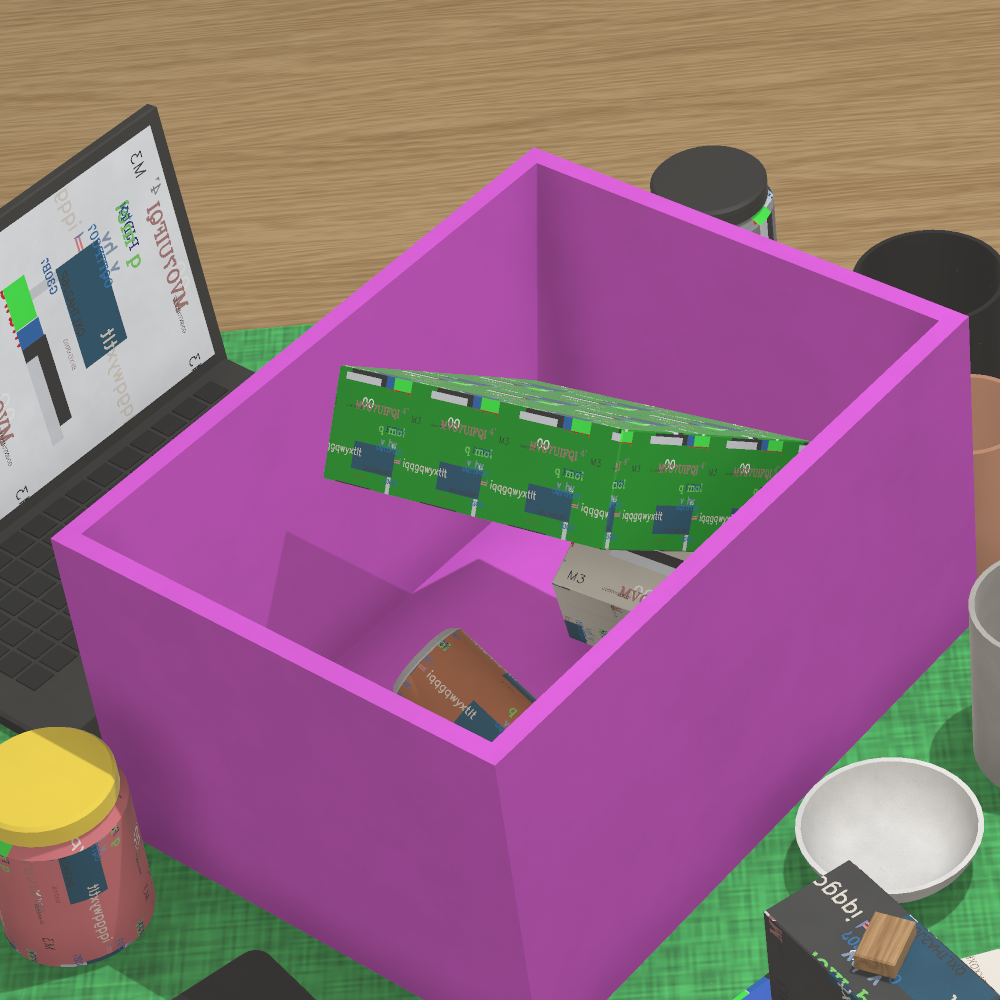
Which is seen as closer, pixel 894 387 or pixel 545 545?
pixel 894 387

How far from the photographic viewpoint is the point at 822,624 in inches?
75.45

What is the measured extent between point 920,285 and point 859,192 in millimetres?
1676

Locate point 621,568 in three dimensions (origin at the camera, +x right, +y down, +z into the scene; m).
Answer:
(0.067, 0.038, 1.990)

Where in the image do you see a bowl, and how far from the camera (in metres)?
[892, 825], 1.944 metres

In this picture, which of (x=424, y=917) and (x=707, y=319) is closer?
(x=424, y=917)

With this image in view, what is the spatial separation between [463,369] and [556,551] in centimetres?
13.2

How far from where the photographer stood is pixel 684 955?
189.5 cm

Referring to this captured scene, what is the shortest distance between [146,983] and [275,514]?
0.878 ft

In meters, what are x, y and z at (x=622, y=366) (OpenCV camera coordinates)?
(0.072, -0.079, 2.128)

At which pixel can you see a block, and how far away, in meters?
(885, 945), 1.699 meters

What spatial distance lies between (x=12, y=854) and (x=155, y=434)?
1.432 feet

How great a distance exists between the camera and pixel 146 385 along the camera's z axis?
2.255 m

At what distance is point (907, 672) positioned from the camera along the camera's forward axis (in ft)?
6.621

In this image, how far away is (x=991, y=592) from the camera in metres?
1.945

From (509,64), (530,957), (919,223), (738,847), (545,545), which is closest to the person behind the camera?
(530,957)

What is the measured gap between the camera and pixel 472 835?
1758mm

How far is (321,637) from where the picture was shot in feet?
6.795

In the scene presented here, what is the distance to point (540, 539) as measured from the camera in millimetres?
2151
